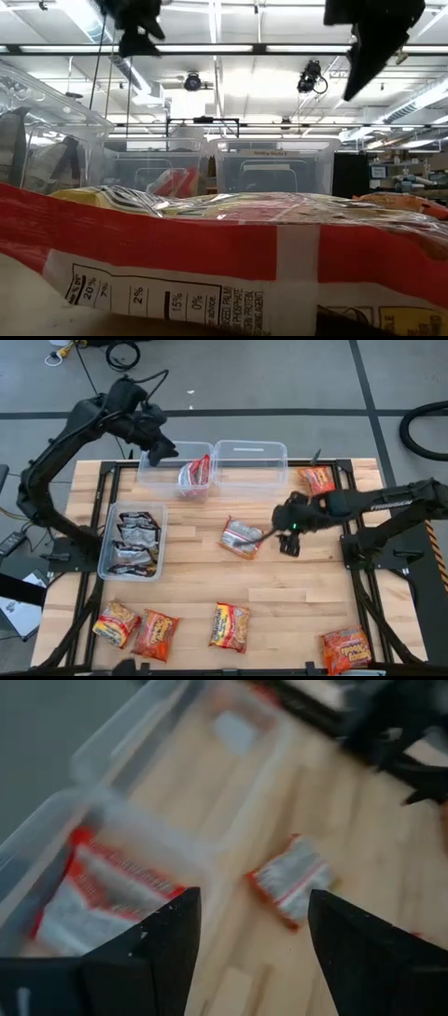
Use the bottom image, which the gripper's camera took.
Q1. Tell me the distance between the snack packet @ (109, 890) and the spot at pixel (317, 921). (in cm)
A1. It comes to 34.6 centimeters.

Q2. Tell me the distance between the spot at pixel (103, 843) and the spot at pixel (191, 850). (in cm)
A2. It comes to 12.4 centimeters.

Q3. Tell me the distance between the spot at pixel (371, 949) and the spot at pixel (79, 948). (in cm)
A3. It comes to 38.6 centimeters.

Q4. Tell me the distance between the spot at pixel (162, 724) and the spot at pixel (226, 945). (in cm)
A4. It comes to 39.3 centimeters.

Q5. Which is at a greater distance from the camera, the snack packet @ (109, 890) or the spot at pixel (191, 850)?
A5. The farther one is the spot at pixel (191, 850).

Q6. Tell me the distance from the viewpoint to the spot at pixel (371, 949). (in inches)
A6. Around 2.6 inches.

